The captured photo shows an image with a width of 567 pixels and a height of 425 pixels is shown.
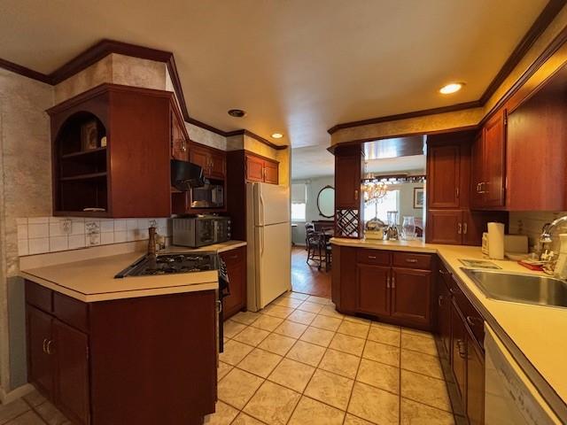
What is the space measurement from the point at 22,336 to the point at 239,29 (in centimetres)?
250

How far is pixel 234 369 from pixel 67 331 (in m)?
1.18

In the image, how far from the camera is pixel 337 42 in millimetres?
1434

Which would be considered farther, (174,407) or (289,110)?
(289,110)

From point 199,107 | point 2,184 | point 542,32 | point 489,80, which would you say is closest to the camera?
point 542,32

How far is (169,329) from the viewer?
4.39ft

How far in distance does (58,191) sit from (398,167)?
6.71 metres

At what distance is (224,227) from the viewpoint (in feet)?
9.55

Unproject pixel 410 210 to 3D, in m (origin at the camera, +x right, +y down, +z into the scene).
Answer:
(3.68, -0.06, 6.97)

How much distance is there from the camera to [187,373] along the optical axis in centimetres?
137

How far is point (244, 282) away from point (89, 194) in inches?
72.6

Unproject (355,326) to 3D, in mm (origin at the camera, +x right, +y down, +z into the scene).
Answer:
(790, 1246, 2633)

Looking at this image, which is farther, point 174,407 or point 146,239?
point 146,239

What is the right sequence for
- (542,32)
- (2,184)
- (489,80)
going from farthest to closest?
1. (489,80)
2. (2,184)
3. (542,32)

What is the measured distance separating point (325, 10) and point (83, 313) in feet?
6.52

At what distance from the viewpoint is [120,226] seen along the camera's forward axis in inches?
87.2

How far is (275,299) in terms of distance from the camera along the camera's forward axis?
11.2 feet

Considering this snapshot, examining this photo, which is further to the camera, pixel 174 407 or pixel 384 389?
pixel 384 389

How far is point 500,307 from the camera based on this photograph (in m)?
1.06

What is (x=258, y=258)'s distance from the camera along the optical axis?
9.85ft

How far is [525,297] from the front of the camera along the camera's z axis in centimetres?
145

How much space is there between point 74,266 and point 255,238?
5.62ft

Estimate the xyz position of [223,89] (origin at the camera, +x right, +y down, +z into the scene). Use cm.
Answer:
(-50, -103, 201)
